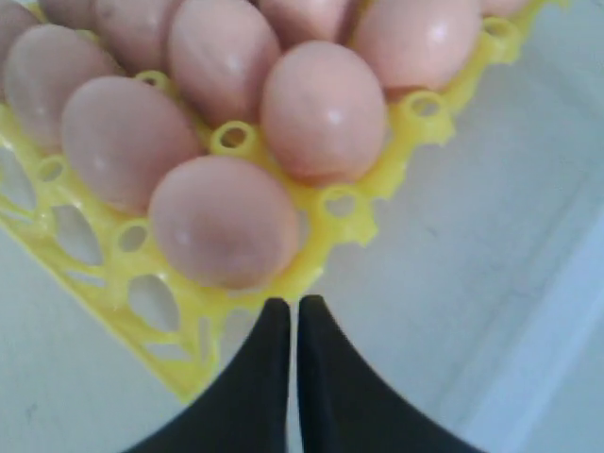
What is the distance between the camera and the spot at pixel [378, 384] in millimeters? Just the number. 78
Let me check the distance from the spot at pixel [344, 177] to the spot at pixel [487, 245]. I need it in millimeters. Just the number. 71
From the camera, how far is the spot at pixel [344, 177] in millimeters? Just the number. 166
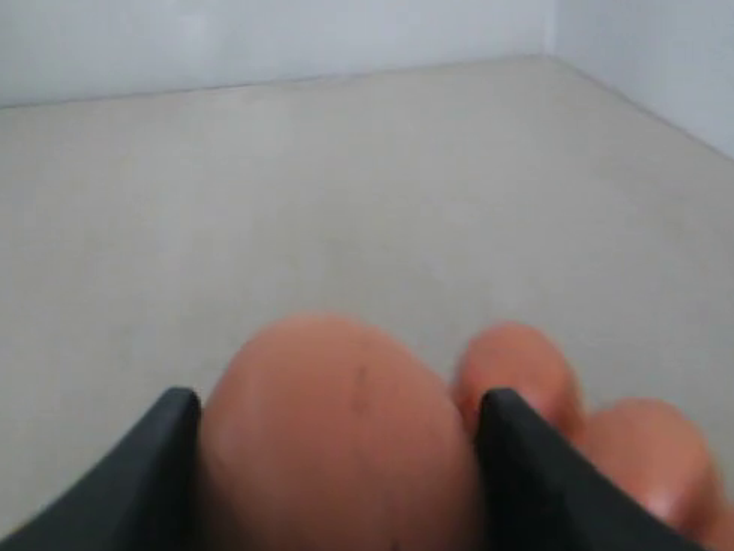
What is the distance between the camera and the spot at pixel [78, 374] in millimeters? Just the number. 354
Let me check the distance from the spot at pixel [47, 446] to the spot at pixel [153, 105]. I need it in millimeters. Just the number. 499
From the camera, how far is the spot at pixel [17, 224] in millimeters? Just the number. 504
